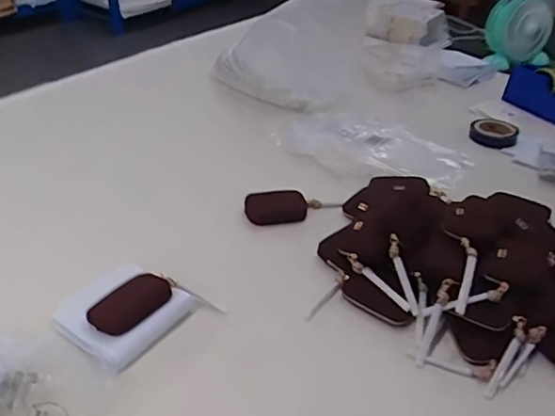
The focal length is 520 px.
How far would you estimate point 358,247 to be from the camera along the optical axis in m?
0.858

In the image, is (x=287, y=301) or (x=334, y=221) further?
(x=334, y=221)

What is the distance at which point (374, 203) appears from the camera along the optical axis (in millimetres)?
985

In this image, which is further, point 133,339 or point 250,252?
point 250,252

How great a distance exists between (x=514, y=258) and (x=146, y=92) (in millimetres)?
1132

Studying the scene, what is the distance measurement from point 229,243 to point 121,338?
262 millimetres

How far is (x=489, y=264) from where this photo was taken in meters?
0.803

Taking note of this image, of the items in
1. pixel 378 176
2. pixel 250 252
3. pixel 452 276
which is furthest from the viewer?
pixel 378 176

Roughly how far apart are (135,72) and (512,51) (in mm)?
1309

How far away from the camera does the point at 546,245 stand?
2.819 feet

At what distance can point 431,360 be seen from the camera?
0.750 m

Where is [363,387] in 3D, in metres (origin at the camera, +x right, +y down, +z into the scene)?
(0.121, 0.252, 0.734)

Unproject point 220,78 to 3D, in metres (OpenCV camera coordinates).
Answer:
(-0.165, -0.375, 1.517)

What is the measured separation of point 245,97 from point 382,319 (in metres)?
0.889

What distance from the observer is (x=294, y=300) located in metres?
0.827

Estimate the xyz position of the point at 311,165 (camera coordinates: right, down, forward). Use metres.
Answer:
(0.077, -0.096, 1.171)

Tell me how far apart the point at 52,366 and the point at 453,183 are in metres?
0.865

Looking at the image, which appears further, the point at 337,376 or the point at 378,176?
the point at 378,176

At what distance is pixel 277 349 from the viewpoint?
0.777 meters

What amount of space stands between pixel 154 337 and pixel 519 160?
0.955 metres

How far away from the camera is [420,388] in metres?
0.728

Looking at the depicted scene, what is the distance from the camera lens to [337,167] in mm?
1145

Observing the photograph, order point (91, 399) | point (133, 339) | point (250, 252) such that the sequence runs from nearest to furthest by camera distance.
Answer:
point (91, 399), point (133, 339), point (250, 252)
